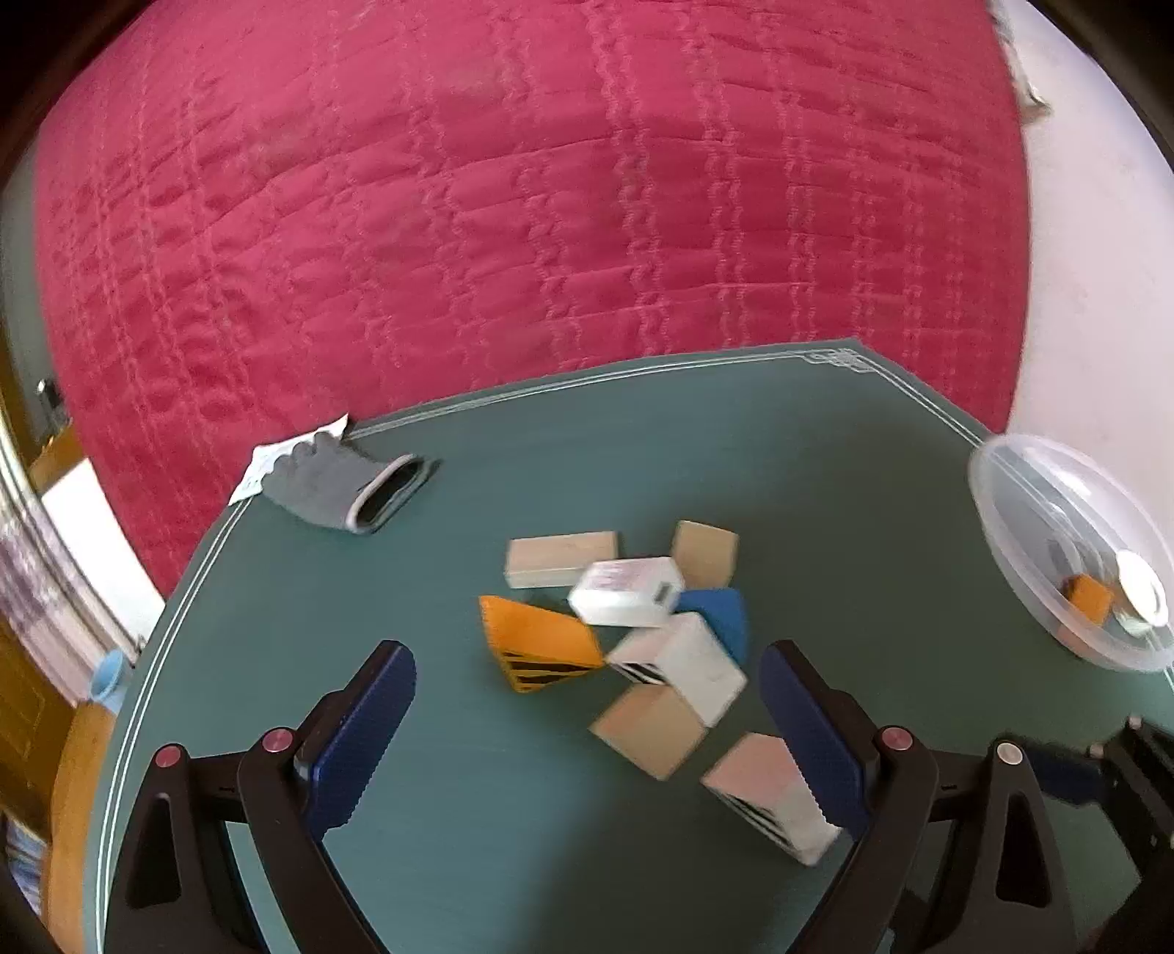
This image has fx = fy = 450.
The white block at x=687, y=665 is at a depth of 17.3 cm.
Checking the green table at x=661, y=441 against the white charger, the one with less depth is the white charger.
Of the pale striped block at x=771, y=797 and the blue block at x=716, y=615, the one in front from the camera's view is the pale striped block.
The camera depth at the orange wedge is 18.4 cm.
